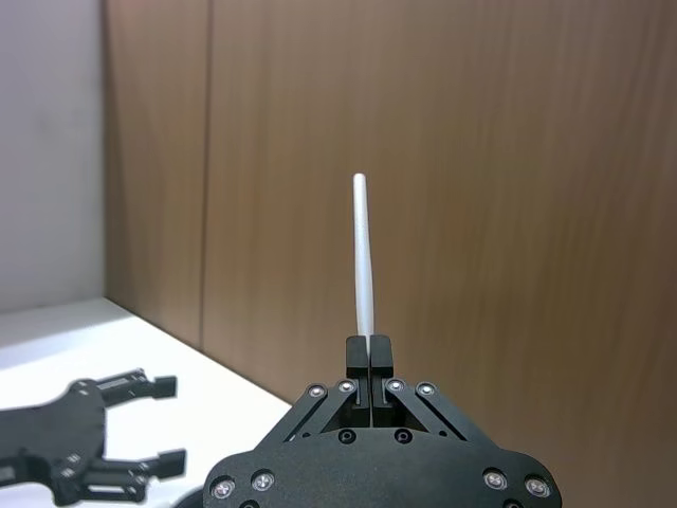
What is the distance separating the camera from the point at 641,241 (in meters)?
0.30

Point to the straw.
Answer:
[365,254]

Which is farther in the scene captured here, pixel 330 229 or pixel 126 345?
pixel 126 345

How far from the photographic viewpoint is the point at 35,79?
744mm

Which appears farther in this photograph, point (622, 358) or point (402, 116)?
point (402, 116)

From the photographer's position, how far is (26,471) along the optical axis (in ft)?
0.85

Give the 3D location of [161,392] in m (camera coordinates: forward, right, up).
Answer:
(0.339, -0.147, -0.114)

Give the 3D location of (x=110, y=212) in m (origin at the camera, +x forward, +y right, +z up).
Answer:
(0.874, -0.487, 0.088)

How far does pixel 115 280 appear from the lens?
2.927 feet

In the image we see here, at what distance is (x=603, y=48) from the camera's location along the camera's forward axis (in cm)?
30.7

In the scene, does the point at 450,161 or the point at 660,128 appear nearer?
the point at 660,128

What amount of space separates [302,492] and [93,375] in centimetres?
61.5

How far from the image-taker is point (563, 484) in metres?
0.36

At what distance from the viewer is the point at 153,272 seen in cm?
78.0

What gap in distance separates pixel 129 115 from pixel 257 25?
1.249 ft

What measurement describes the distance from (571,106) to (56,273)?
3.063ft

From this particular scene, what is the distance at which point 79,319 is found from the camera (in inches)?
31.02

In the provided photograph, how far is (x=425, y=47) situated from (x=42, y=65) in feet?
2.40
